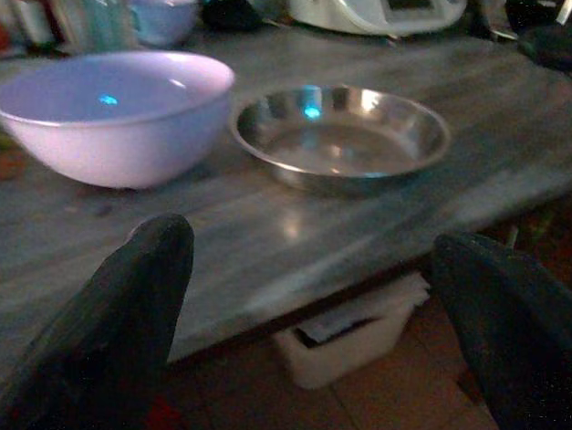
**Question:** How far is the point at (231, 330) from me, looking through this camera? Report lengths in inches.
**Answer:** 6.7

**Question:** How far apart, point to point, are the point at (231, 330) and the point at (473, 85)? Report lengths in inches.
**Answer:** 15.6

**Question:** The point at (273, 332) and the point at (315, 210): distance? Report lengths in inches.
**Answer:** 3.1

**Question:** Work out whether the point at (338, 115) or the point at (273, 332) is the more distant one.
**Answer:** point at (338, 115)

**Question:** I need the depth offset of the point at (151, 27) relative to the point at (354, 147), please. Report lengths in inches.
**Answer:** 9.4

